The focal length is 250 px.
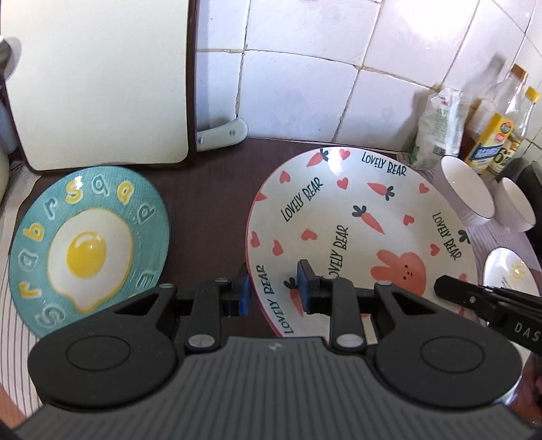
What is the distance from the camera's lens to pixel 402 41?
24.0 centimetres

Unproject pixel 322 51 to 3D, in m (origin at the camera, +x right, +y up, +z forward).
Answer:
(0.059, 0.192, 0.257)

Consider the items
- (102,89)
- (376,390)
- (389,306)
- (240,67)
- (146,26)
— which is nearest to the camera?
(376,390)

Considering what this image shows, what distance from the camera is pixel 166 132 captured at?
0.827 ft

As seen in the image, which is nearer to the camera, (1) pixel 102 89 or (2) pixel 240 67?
(1) pixel 102 89

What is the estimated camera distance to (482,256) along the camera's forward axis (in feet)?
0.964

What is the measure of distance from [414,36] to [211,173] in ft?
1.044

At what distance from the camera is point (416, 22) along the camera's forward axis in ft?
0.698

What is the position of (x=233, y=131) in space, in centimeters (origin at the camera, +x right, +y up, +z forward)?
(-5.0, 10.1, 30.2)

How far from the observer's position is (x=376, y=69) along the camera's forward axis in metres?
0.277

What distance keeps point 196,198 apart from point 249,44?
0.605ft

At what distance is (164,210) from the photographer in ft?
0.707

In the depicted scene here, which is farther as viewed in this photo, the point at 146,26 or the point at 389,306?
the point at 146,26

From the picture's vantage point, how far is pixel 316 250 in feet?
0.569

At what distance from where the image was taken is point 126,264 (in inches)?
8.03

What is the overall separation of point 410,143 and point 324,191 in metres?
0.301

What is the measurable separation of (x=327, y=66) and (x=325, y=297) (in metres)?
0.281
